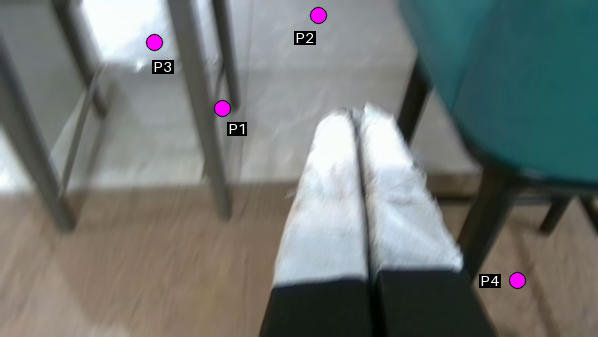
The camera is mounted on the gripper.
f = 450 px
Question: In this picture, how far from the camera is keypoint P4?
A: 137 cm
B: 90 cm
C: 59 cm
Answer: B: 90 cm

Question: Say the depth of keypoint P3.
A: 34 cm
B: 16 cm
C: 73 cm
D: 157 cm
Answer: D: 157 cm

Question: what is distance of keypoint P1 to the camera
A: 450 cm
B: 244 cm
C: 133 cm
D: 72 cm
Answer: C: 133 cm

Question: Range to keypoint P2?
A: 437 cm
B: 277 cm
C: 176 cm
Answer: C: 176 cm

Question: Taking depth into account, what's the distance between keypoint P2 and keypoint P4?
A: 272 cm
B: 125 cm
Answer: B: 125 cm

